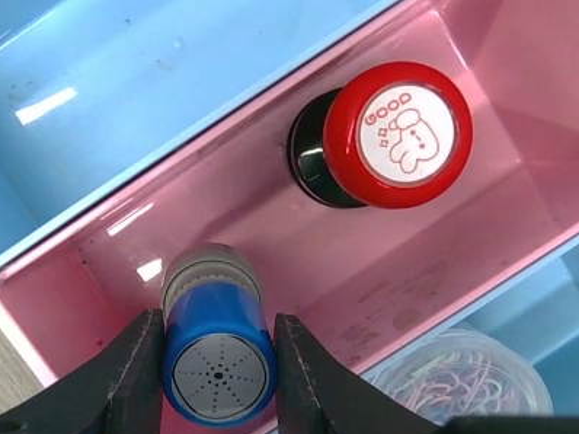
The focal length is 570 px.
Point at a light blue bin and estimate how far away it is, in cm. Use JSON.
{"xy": [18, 58], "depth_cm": 19.8}
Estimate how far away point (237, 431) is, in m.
0.156
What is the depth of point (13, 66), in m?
0.198
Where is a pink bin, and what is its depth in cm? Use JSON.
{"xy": [573, 140], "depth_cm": 17.4}
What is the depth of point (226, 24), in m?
0.199
